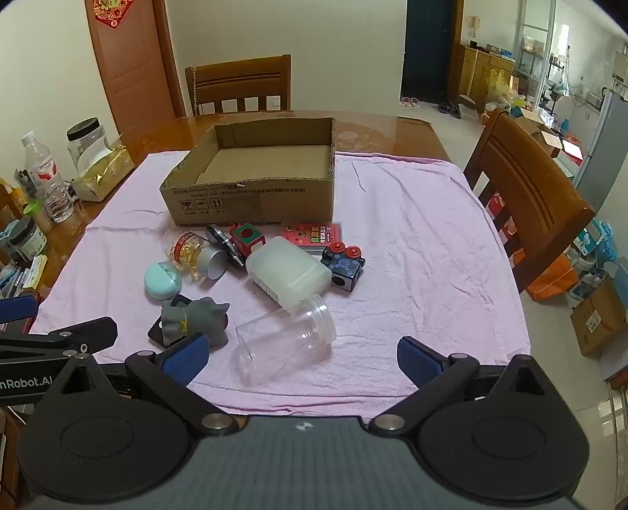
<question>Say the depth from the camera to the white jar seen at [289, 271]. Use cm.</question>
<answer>32.4</answer>
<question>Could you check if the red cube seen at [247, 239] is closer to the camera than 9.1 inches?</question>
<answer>no</answer>
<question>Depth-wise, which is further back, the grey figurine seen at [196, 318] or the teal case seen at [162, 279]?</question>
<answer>teal case</answer>
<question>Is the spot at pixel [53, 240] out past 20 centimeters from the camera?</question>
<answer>yes</answer>
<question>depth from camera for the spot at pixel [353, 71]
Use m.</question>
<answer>1.792</answer>
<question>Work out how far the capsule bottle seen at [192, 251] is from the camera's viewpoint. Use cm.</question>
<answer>35.2</answer>
